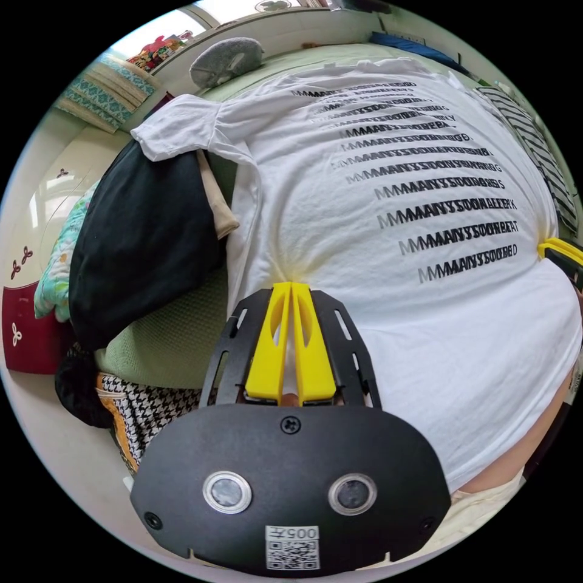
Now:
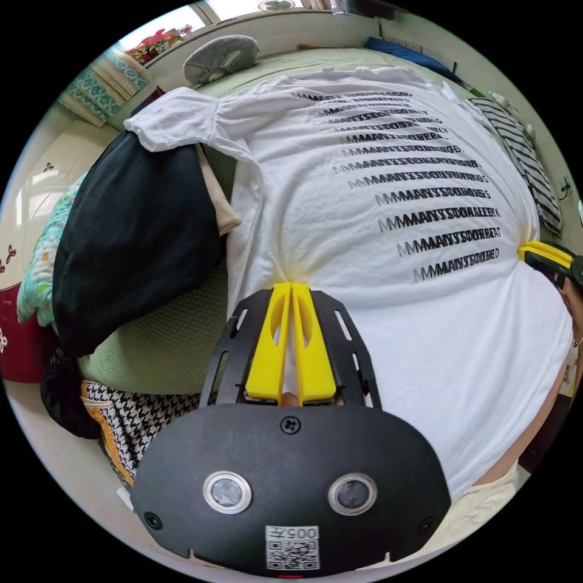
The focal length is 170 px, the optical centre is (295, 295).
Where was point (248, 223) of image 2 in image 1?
[247, 225]
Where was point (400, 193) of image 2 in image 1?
[402, 185]
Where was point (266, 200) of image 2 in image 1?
[265, 201]
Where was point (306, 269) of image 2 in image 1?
[304, 269]
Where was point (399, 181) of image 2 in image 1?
[402, 173]
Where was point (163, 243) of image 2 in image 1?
[166, 248]
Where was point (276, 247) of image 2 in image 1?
[273, 248]
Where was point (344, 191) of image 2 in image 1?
[342, 187]
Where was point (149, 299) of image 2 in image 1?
[154, 299]
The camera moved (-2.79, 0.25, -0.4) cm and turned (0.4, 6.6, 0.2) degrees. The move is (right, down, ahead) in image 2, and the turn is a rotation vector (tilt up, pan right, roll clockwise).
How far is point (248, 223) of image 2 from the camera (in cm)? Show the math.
In image 1: (247, 225)
Lens distortion: small
Without the rotation = (247, 225) rotated by (-0.4, -6.6, -0.2) degrees = (225, 224)
Parallax in x = 225 − 248 = -23 px
Pixels from centre = 225 − 295 = -70 px
Depth = (focal length × move right − pixels from centre × move ahead) / parallax = (170 × (-2.79) − (-70) × (-0.4)) / (-23) = (-474.3 − 28) / (-23) = -502.3 / (-23) = 21.8 cm
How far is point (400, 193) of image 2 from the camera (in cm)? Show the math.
In image 1: (402, 185)
Lens distortion: too large to triangulate
Depth ≈ 17.8 cm
